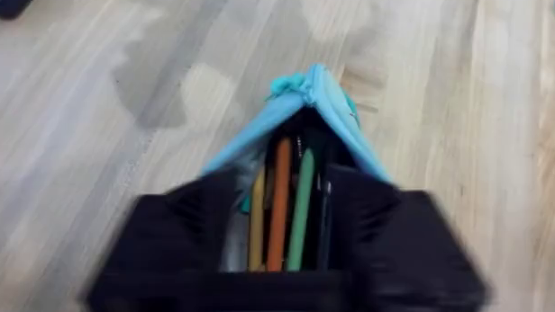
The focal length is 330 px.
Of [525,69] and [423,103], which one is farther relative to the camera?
[525,69]

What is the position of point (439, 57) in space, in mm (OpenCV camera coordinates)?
(181, -110, 364)

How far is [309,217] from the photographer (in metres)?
0.246

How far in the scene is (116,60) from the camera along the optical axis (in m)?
0.291

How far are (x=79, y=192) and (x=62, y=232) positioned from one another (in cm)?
3.0

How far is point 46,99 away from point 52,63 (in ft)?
0.112

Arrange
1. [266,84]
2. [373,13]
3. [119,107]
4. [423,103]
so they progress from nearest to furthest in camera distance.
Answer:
1. [119,107]
2. [266,84]
3. [423,103]
4. [373,13]

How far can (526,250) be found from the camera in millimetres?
310

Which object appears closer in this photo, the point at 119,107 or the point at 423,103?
the point at 119,107

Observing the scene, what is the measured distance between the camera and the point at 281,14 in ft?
1.118

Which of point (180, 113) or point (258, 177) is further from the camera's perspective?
point (180, 113)

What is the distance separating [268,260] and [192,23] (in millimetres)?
231

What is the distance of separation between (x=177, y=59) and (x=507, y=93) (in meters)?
0.357

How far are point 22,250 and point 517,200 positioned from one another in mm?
429

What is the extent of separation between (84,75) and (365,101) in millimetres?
257

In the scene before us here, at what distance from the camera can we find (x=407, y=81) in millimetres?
345

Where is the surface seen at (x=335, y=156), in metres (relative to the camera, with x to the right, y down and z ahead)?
(0.042, 0.001, 0.240)

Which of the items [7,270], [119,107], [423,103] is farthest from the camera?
[423,103]

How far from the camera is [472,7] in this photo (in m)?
0.399

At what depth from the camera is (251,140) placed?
23.3cm

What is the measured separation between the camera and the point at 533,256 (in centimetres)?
30.9

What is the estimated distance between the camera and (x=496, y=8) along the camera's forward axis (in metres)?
0.407

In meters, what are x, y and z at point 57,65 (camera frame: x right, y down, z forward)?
(-0.187, -0.077, 0.280)
